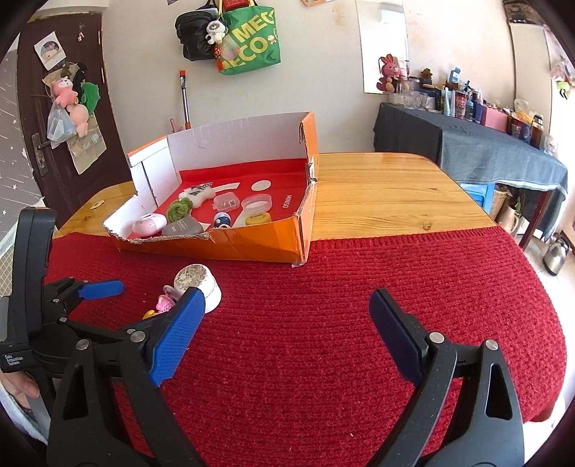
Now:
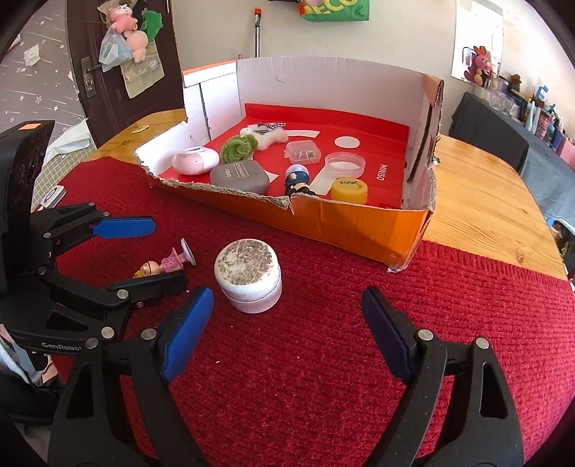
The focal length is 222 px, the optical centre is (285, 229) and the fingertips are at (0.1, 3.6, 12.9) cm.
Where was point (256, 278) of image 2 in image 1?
[198, 283]
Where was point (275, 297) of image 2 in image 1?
[217, 299]
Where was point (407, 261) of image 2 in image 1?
[303, 256]
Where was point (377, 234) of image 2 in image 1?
[268, 241]
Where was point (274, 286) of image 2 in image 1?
[212, 289]
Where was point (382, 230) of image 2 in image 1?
[269, 237]
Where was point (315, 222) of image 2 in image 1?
[230, 245]
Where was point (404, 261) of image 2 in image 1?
[300, 256]
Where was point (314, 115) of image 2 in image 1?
[234, 170]
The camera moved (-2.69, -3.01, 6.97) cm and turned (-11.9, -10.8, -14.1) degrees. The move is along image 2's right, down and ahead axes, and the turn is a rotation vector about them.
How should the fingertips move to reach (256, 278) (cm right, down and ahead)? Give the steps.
Same point in image 1: (198, 283)
Lens distortion: small
With the camera's turn undone = (198, 283) rotated by (11.9, 10.8, 14.1) degrees = (240, 218)
Disparity in y = 218 - 278 = -60 px
Pixels from centre = 218 - 229 = -11 px
Depth = (focal length * move down - pixels from centre * move ahead) / disparity = (222 * (-3.01) - (-11) * 6.97) / (-60) = (-668.22 - (-76.67)) / (-60) = -591.55 / (-60) = 9.9 cm
Right of the camera = (x - centre x) * depth / focal length = (256 - 285) * 9.9 / 222 = -1.3 cm
Down from the camera = (y - centre y) * depth / focal length = (278 - 229) * 9.9 / 222 = 2.2 cm
From the fingertips = (right, down, depth) - fingertips = (-1.3, 2.2, 9.9) - (0.1, 3.6, 12.9) = (-1.4, -1.4, -3.0) cm
Between the fingers? no
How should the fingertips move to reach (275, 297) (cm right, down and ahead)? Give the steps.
Same point in image 1: (217, 299)
Lens distortion: small
With the camera's turn undone = (217, 299) rotated by (11.9, 10.8, 14.1) degrees = (254, 237)
Disparity in y = 237 - 297 = -60 px
Pixels from centre = 237 - 229 = 8 px
Depth = (focal length * move down - pixels from centre * move ahead) / disparity = (222 * (-3.01) - 8 * 6.97) / (-60) = (-668.22 - 55.76) / (-60) = -723.98 / (-60) = 12.1 cm
Right of the camera ~ -0.6 cm
Down from the camera ~ 3.9 cm
From the fingertips = (right, down, depth) - fingertips = (-0.6, 3.9, 12.1) - (0.1, 3.6, 12.9) = (-0.7, 0.3, -0.8) cm
Between the fingers? yes
